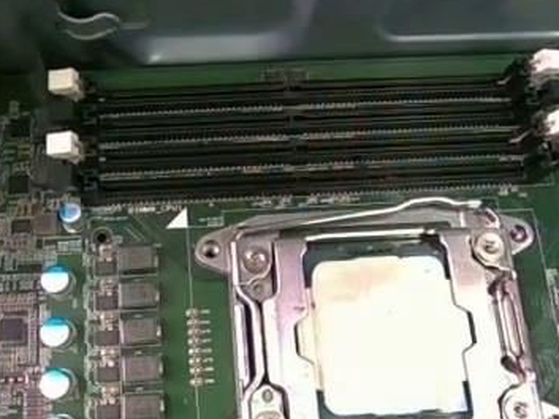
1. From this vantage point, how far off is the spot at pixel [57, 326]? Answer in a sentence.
The z-distance from the camera to the spot at pixel [57, 326] is 166 millimetres.
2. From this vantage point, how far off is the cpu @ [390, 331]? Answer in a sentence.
The z-distance from the camera to the cpu @ [390, 331] is 180 millimetres.
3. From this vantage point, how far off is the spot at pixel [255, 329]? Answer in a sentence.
The z-distance from the camera to the spot at pixel [255, 329] is 179 millimetres.
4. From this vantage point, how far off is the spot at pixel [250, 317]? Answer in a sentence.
The z-distance from the camera to the spot at pixel [250, 317] is 180 millimetres.
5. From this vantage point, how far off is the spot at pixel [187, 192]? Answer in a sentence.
The z-distance from the camera to the spot at pixel [187, 192] is 190 millimetres.
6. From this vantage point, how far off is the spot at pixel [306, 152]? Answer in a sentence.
The z-distance from the camera to the spot at pixel [306, 152] is 199 millimetres.
